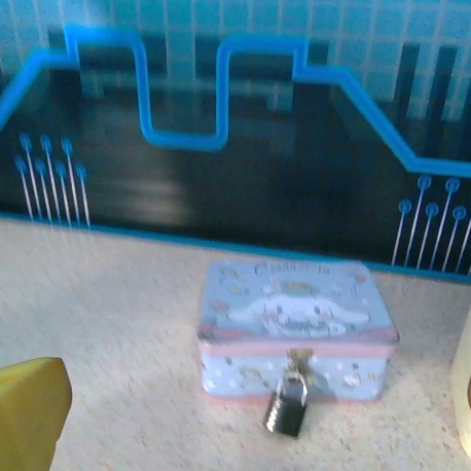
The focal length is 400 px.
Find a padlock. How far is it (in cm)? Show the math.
Location: (285, 414)
Edges: (278, 433), (299, 373)
Apparent size = sqrt((299 - 278)^2 + (433 - 373)^2) = 64 px
Actual size: about 5.1 cm
Distance = focal length * actual size / apparent size = 400 * 5.1 / 64 = 31.9 cm
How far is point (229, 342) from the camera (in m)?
0.334
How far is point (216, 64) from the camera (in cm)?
53.0
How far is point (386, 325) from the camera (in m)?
0.358
